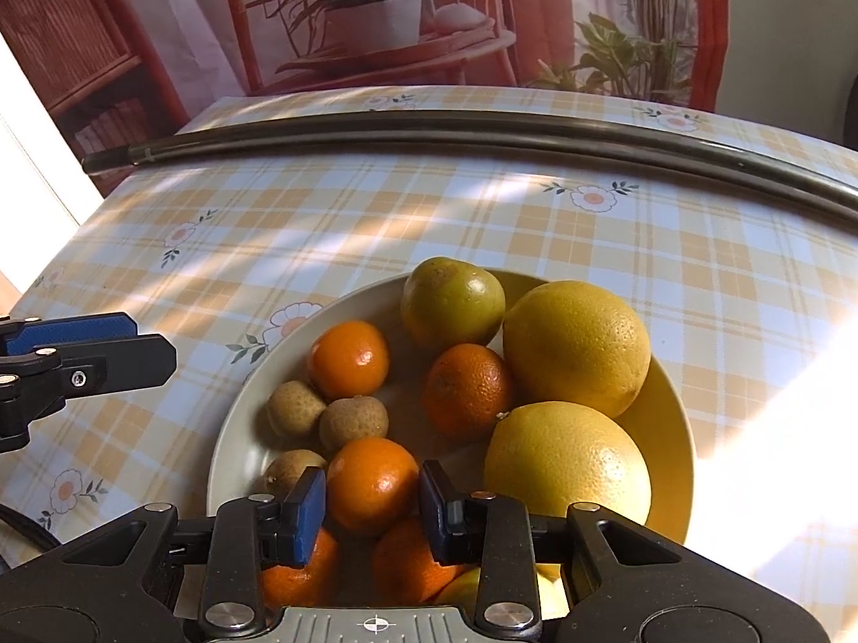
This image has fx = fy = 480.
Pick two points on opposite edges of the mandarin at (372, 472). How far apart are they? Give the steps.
Real span ~ 3.2 cm
Edge pixels: (368, 537), (375, 437)
Span in pixels = sqrt((375 - 368)**2 + (537 - 437)**2) = 100 px
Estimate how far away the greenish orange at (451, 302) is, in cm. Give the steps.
Real span ~ 4.6 cm
Edge pixels: (401, 314), (504, 291)
Span in pixels = sqrt((504 - 401)**2 + (314 - 291)**2) = 106 px
Distance from the camera = focal length * real span / span in pixels = 480 * 4.6 / 106 = 20.8 cm
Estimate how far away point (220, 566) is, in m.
0.069
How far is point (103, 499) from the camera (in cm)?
23.2
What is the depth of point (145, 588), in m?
0.062
